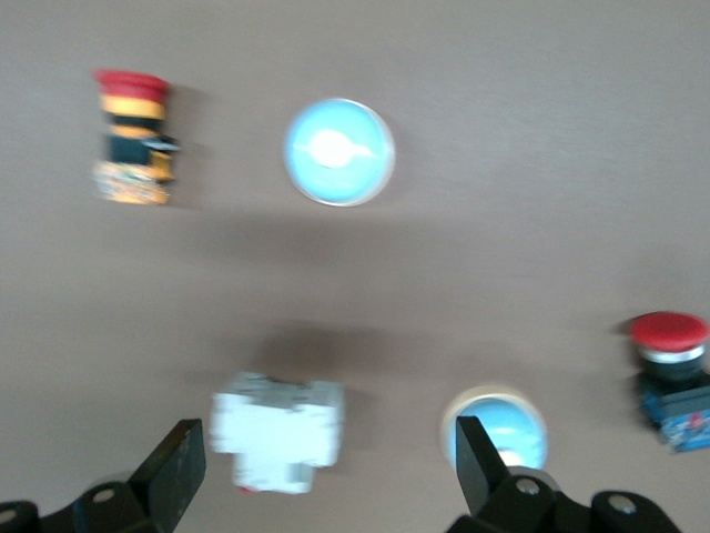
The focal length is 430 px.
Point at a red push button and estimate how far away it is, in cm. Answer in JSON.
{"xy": [668, 368], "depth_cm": 24.9}
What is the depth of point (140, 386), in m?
0.320
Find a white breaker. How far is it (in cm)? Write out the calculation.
Position in the image: (279, 426)
Edge pixels: (268, 491), (282, 381)
Apparent span = √((282 - 268)² + (491 - 381)²) = 111 px
Real span ≈ 7.2 cm
Depth = focal length · real span / apparent span = 430 · 7.2 / 111 = 27.9 cm
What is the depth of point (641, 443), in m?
0.286
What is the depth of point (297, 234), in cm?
28.5
